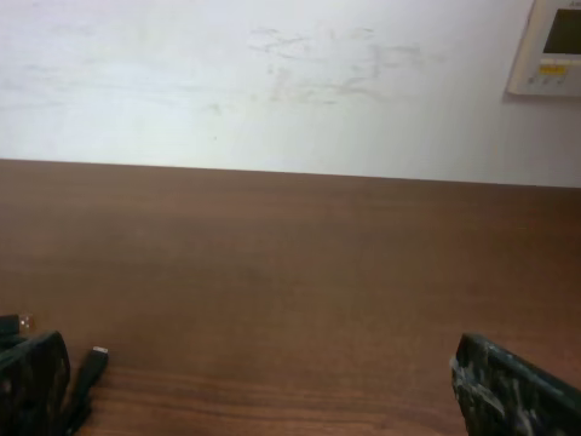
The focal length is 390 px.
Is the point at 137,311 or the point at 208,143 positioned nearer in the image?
the point at 137,311

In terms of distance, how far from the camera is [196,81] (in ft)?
1.824

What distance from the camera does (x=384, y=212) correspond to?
1.748ft

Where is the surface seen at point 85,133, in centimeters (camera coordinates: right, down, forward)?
(-32.1, -13.2, 59.1)

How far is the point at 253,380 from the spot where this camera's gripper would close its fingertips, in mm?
213

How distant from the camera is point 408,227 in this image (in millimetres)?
505

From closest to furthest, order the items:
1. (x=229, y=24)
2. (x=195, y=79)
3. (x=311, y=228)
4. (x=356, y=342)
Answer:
(x=356, y=342)
(x=311, y=228)
(x=229, y=24)
(x=195, y=79)

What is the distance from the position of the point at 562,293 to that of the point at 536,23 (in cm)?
34.4

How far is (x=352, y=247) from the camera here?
0.454m

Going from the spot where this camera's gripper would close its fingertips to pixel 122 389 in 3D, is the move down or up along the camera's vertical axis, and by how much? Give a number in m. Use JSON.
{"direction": "down", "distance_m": 0.088}

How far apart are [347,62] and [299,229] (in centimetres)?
24.8

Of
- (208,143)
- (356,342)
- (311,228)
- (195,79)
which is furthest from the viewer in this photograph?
(208,143)

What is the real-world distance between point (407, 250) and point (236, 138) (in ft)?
0.990

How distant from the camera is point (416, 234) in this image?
49.1 centimetres

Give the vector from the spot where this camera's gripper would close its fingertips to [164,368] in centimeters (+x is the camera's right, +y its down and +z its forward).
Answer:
(-8.9, 8.0, 19.6)

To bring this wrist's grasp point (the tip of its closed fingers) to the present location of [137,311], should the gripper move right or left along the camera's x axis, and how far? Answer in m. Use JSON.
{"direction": "left", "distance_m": 0.128}

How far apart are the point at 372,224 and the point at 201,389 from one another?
0.303 m

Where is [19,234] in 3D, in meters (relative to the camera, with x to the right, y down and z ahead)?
(-0.313, 0.019, 0.430)

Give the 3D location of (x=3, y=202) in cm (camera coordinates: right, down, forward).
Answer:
(-37.9, -2.0, 48.8)

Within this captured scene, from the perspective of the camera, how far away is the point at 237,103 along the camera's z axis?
22.51 inches

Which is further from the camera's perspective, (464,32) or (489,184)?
(489,184)

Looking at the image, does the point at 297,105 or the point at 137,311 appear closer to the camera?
the point at 137,311

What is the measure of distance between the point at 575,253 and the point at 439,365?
0.278 meters

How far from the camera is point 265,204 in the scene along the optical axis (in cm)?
53.1

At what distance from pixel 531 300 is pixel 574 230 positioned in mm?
194

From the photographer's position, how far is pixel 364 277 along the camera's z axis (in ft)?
1.338

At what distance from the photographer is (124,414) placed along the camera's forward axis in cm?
25.6
